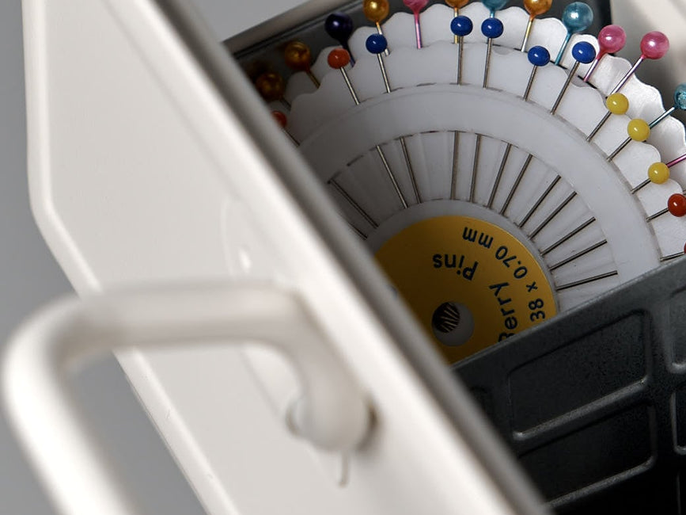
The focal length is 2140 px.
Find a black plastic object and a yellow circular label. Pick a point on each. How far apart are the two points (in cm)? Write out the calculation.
Black plastic object: at (681, 390), depth ≈ 42.0 cm
Yellow circular label: at (468, 282), depth ≈ 43.8 cm
Offset across the image ≈ 4.7 cm
Depth offset = 43.8 - 42.0 = 1.8 cm
Distance = sqrt(offset across the image^2 + depth offset^2) = sqrt(4.7^2 + 1.8^2) = 5.0 cm
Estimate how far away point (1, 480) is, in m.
0.509
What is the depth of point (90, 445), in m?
0.288
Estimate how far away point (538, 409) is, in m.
0.408
